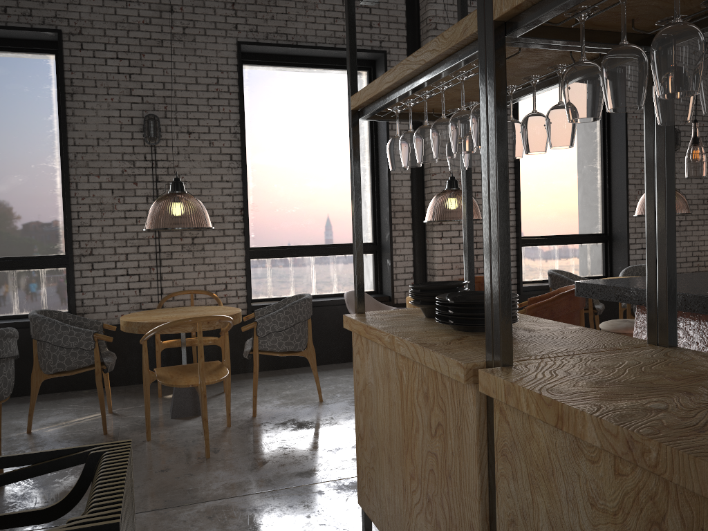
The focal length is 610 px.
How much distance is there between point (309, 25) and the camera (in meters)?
6.41

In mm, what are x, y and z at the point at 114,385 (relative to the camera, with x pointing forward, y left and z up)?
(5864, 2292, -1267)

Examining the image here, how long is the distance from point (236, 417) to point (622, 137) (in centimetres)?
586

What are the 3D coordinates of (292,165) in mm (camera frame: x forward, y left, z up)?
(6696, 668, 954)

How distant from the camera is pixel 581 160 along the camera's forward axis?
7.89 meters

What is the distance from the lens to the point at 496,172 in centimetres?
165

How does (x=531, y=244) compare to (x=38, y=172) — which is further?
(x=531, y=244)

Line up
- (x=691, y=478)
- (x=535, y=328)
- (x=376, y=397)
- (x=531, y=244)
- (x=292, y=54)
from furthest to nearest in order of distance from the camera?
(x=531, y=244)
(x=292, y=54)
(x=376, y=397)
(x=535, y=328)
(x=691, y=478)

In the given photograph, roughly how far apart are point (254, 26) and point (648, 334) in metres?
5.37

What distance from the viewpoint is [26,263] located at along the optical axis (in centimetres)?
583

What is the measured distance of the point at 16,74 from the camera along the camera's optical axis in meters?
5.83

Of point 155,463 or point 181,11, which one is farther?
point 181,11

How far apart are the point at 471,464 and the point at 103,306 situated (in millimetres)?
4893

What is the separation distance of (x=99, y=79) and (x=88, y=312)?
7.22 ft

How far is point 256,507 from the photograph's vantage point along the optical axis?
10.5 ft

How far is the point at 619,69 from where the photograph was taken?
135 centimetres

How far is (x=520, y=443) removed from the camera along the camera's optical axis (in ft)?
5.05

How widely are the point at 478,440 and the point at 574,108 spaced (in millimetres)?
941

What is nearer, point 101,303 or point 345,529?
point 345,529

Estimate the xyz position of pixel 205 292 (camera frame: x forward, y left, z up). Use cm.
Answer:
(591, 144, -38)

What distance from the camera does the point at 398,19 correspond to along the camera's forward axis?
673 centimetres

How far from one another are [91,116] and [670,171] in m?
5.32

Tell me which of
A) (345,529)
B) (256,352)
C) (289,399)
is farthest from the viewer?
(289,399)
